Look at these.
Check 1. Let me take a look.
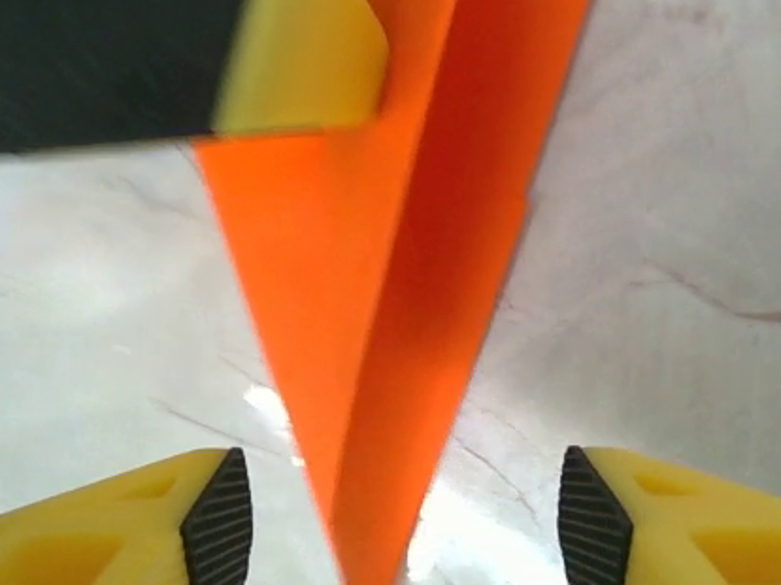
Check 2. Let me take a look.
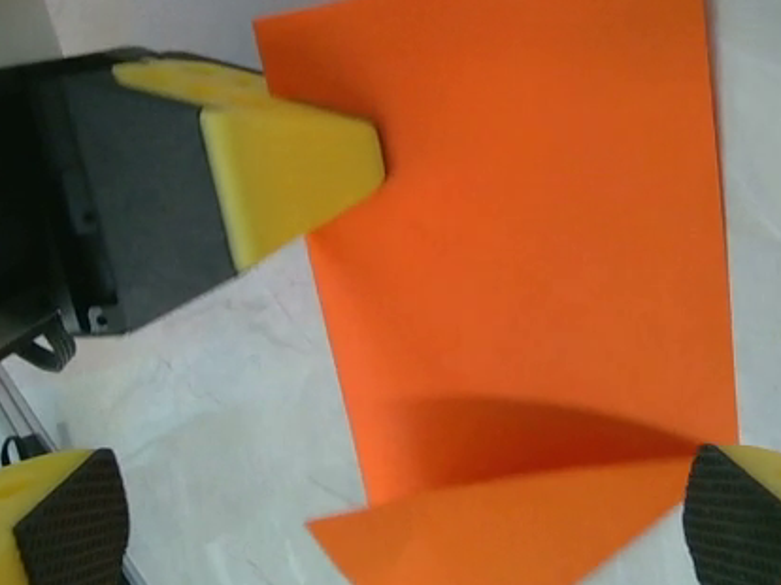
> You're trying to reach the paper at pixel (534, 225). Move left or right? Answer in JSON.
{"result": "right"}
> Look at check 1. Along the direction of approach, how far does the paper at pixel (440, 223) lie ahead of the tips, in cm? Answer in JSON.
{"result_cm": 6.4}
